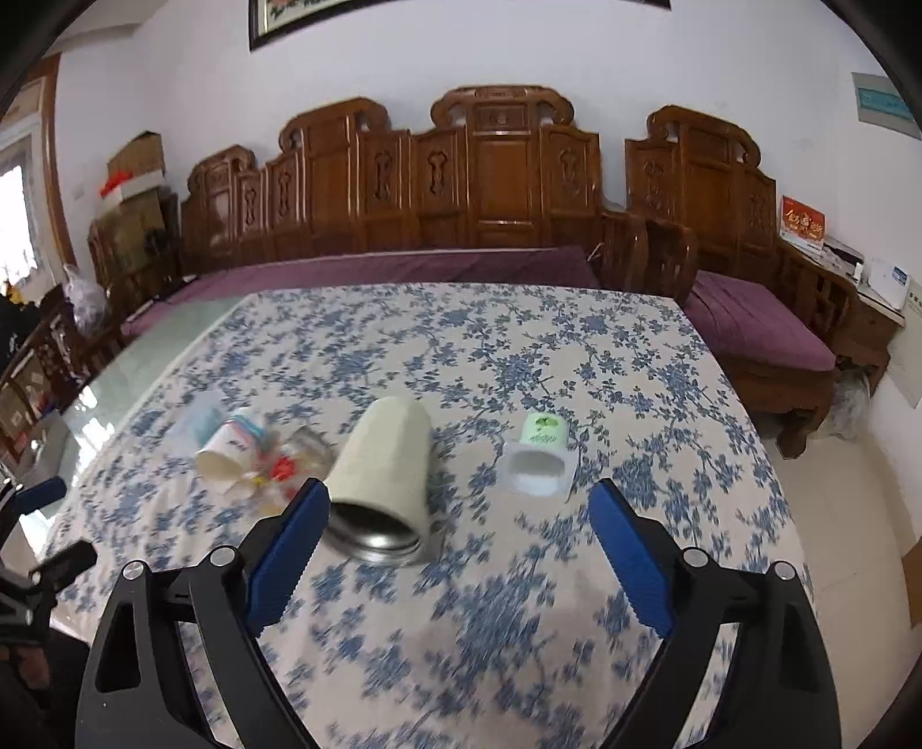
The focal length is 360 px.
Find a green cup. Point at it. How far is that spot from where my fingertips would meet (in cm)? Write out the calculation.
Where the fingertips would meet: at (462, 486), depth ≈ 12.9 cm
Green cup: at (542, 430), depth ≈ 30.5 cm
Ahead = object depth - fingertip depth = 30.5 - 12.9 = 17.6 cm
Right of the fingertips ≈ 7.2 cm
Down from the fingertips ≈ 0.1 cm
Total distance = √(ahead² + right² + down²) = √(17.6² + 7.2² + 0.1²) = 19.0 cm
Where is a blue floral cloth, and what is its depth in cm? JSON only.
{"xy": [510, 640], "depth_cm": 20.9}
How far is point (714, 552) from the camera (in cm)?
23.4
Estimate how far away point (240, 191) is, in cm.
128.4
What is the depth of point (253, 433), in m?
0.331
